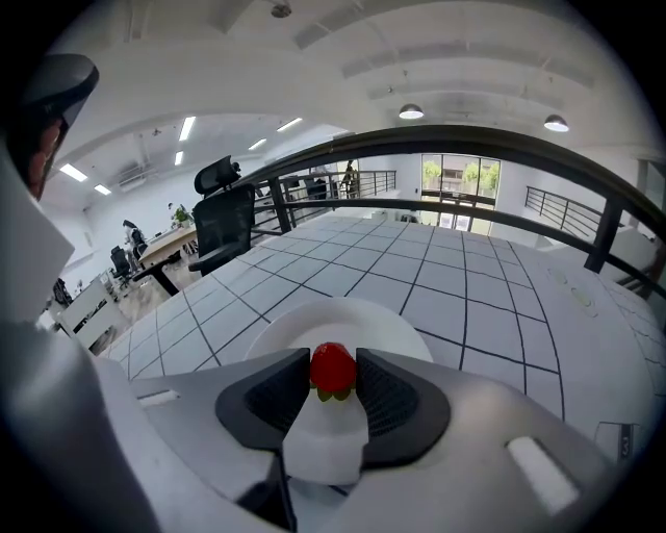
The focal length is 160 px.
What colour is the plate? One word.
White
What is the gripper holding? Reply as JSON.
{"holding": "strawberry"}
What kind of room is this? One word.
Office
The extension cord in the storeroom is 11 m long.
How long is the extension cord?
The extension cord is 11 m long.
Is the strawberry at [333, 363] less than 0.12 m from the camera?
yep
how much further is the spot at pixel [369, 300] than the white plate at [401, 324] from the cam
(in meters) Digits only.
0.050
